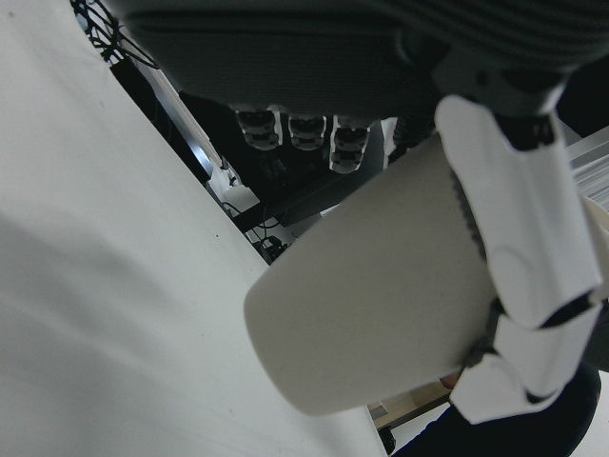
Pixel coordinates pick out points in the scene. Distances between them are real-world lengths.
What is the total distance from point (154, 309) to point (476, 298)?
27.3cm

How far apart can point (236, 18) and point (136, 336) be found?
0.857 ft

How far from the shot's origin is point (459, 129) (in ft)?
0.254

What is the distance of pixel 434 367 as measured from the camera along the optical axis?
11.9 cm

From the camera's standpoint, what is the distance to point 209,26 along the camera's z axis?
74 mm

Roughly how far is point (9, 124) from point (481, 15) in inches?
11.56

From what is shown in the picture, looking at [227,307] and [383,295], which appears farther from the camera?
[227,307]

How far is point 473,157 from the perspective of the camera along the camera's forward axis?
7.7cm

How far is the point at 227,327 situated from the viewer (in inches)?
18.06

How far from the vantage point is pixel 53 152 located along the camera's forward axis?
301 millimetres

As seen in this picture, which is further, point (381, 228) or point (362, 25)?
point (381, 228)

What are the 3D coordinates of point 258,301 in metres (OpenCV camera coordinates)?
(-0.015, 0.024, 0.140)

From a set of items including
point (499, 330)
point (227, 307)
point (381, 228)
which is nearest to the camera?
point (499, 330)

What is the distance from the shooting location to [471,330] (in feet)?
0.369

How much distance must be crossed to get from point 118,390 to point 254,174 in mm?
715

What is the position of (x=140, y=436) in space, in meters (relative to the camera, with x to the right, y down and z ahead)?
(-0.092, 0.117, 0.244)

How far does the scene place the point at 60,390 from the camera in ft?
0.675

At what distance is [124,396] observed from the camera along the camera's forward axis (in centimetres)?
24.7

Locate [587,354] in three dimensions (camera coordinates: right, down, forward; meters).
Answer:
(0.079, 0.036, 0.124)

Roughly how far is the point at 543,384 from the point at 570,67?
0.061m

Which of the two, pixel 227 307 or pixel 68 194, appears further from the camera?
pixel 227 307

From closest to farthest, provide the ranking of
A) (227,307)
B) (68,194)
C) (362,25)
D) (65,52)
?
(362,25) → (68,194) → (65,52) → (227,307)

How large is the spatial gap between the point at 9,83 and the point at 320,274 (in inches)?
11.07
